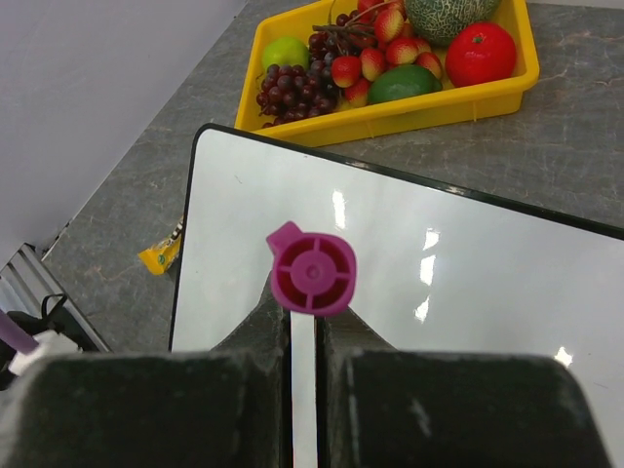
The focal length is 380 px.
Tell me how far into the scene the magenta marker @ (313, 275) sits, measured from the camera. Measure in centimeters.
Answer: 7.9 centimeters
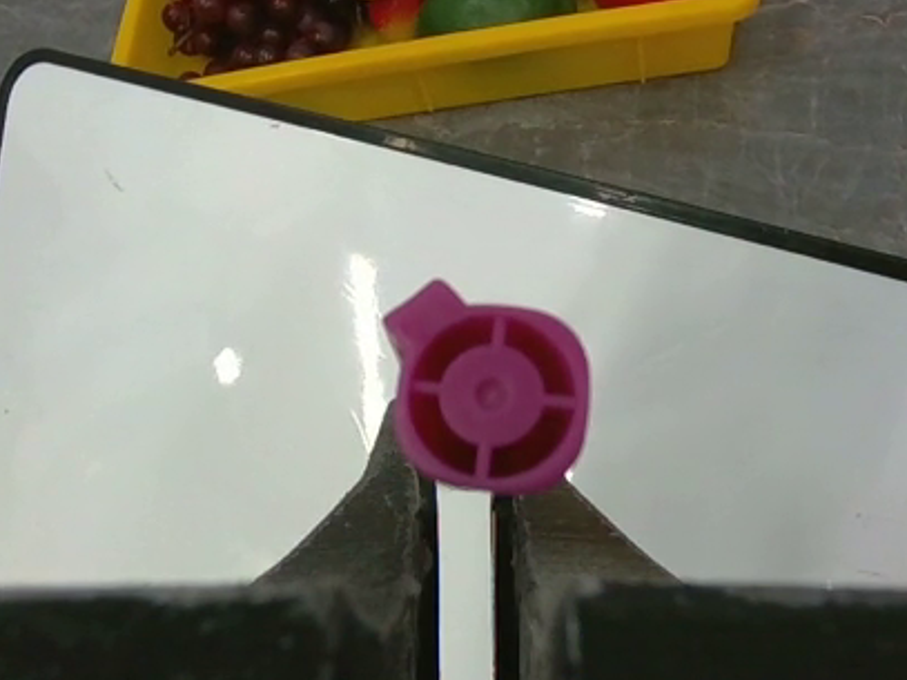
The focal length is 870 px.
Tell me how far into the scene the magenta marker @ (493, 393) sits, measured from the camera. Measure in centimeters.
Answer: 8.0 centimeters
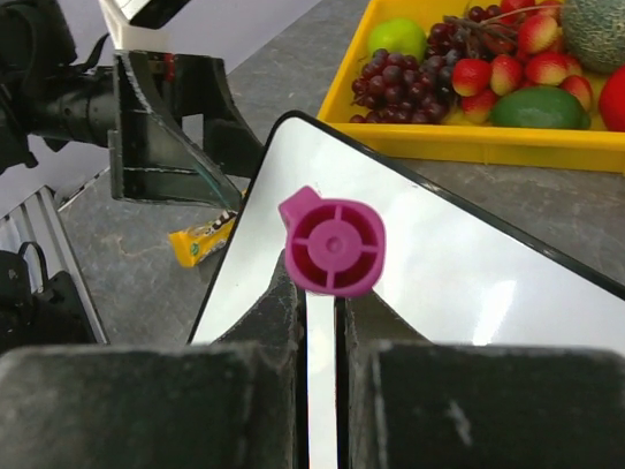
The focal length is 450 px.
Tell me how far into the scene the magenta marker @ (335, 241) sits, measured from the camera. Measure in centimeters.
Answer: 8.1 centimeters
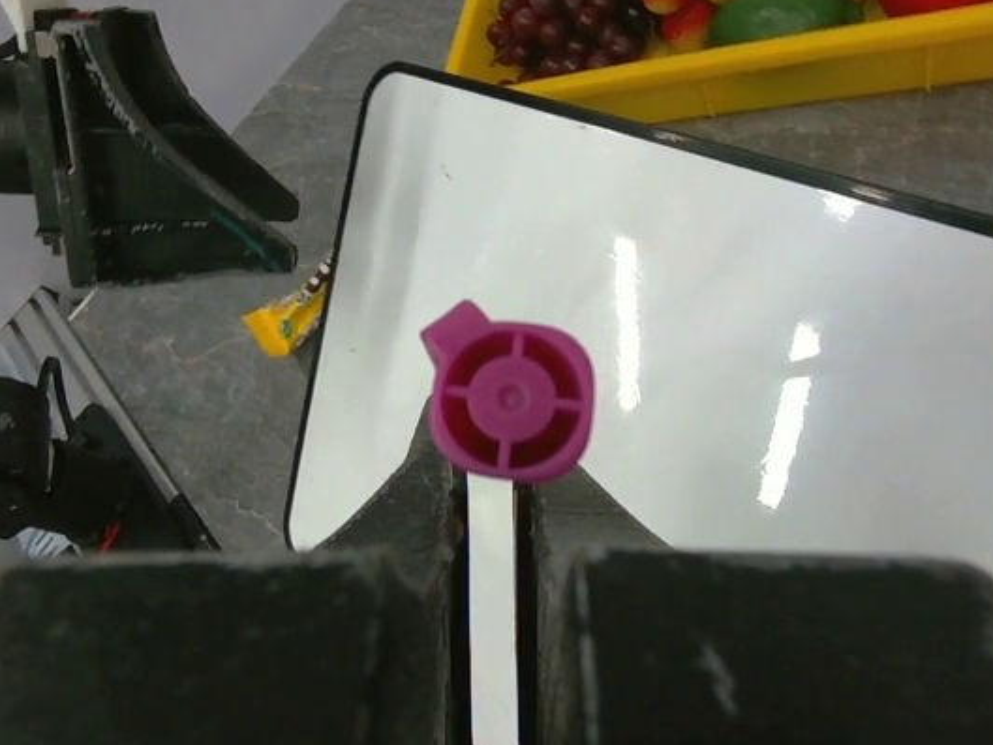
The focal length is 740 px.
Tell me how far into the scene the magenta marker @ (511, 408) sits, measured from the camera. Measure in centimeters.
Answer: 8.0 centimeters
